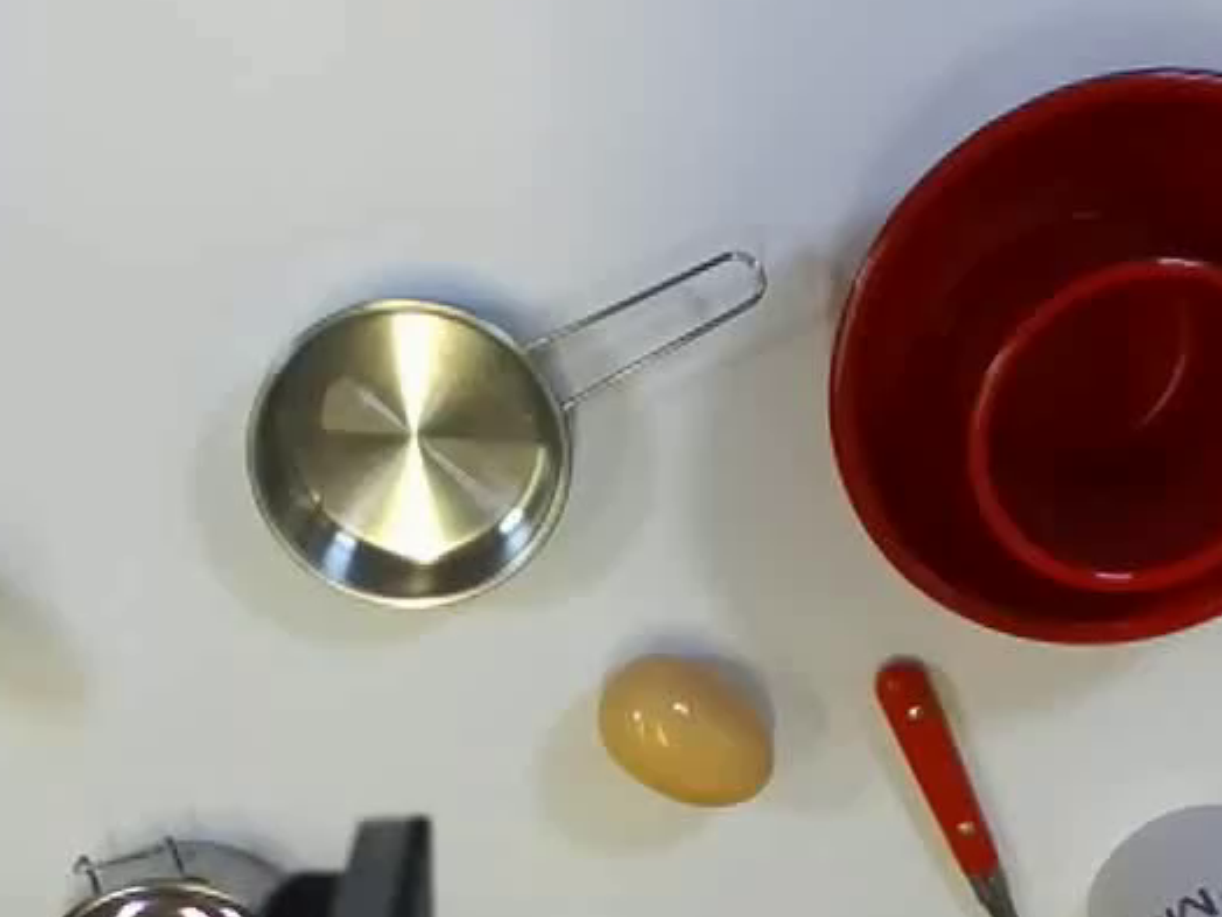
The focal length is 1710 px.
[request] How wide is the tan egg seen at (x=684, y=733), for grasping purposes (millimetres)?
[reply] About 61 millimetres across.
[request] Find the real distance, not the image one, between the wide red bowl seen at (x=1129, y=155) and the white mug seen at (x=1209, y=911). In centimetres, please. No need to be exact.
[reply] My estimate is 24 centimetres.
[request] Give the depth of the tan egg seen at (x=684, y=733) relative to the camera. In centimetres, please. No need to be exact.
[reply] It's about 56 centimetres away.
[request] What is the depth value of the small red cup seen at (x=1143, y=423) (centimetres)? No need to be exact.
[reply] Roughly 53 centimetres.
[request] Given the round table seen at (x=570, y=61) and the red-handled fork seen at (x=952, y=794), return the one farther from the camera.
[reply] The red-handled fork, it's more distant.
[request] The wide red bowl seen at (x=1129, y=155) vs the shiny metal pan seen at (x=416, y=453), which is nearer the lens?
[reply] the wide red bowl
